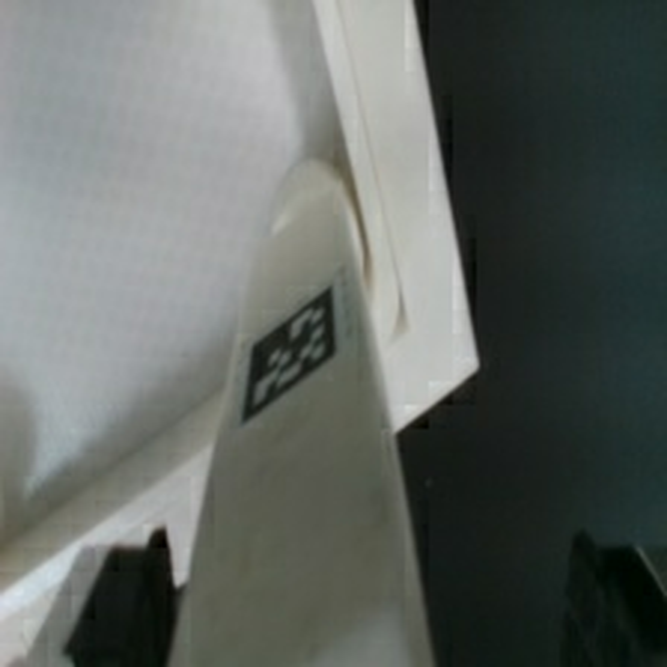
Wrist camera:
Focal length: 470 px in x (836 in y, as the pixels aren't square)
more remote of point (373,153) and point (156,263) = Point (156,263).
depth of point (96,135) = 0.174 m.
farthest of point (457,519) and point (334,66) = Point (457,519).
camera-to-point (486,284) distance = 0.198 m.
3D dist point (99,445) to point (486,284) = 0.170 m.
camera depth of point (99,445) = 0.203 m.
